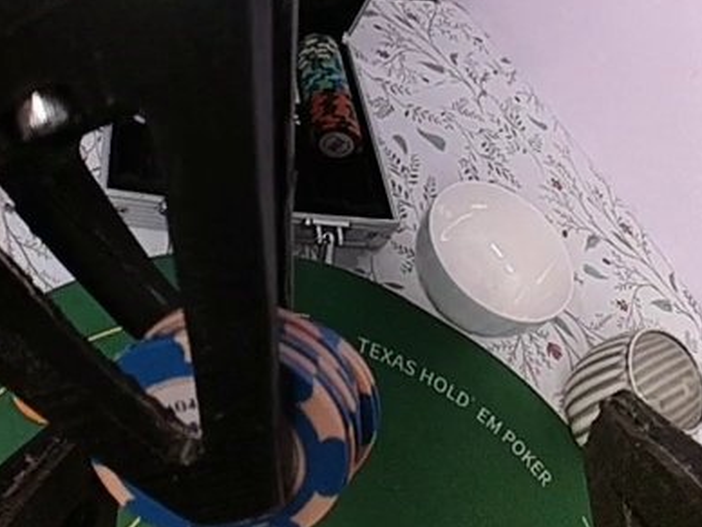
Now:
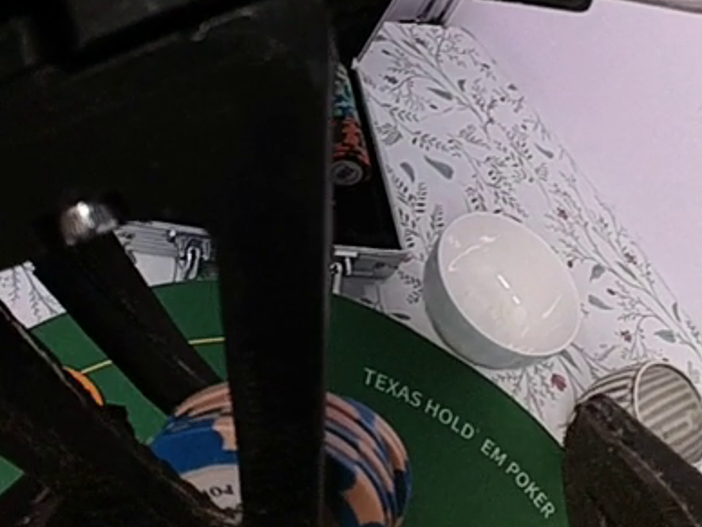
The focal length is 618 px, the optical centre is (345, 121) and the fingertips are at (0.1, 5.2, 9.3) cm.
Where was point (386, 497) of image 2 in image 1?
[348, 415]
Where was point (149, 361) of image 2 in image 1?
[122, 290]
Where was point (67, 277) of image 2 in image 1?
[45, 211]
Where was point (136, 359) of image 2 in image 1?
[111, 289]
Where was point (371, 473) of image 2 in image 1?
[331, 388]
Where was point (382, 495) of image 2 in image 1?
[343, 412]
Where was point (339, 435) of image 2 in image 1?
[297, 349]
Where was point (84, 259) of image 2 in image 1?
[60, 194]
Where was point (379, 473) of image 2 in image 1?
[340, 391]
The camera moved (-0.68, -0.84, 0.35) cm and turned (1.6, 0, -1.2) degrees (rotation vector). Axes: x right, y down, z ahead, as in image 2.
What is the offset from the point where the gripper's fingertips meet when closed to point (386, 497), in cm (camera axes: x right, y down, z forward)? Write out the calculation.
Match in image 1: (348, 415)
Lens distortion: too large to triangulate
Depth by eye ≈ 7.6 cm
Right of the camera ≈ 0.6 cm
Down from the camera ≈ 5.3 cm
From the fingertips = (right, down, depth) - fingertips = (0.6, 5.3, 7.6) - (0.1, 5.2, 9.3) = (0.5, 0.1, -1.7) cm
Would the fingertips close on that exact spot? yes
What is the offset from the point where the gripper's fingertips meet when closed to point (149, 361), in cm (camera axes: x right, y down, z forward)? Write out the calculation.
Match in image 1: (122, 290)
Lens distortion: too large to triangulate
Depth by eye ≈ 9.6 cm
Right of the camera ≈ -3.3 cm
Down from the camera ≈ 4.0 cm
From the fingertips = (right, down, depth) - fingertips = (-3.3, 4.0, 9.6) - (0.1, 5.2, 9.3) = (-3.4, -1.2, 0.3) cm
Would the fingertips close on that exact spot? maybe
